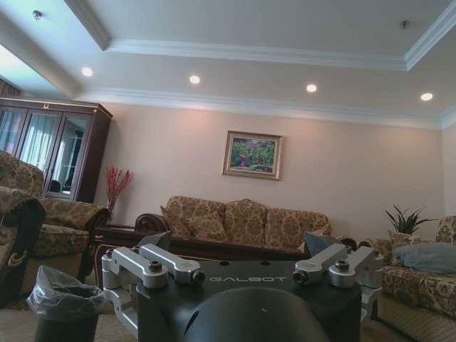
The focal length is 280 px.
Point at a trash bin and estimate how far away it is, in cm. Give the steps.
Location: (66, 305)
Edges: (27, 298), (96, 324)
Span in pixels = √((96 - 27)² + (324 - 298)²) = 74 px
Real span ≈ 27.7 cm
Depth = focal length × real span / span in pixels = 280 × 27.7 / 74 = 104.8 cm
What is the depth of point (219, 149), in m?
4.012
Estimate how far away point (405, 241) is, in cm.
231.1
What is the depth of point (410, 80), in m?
3.191
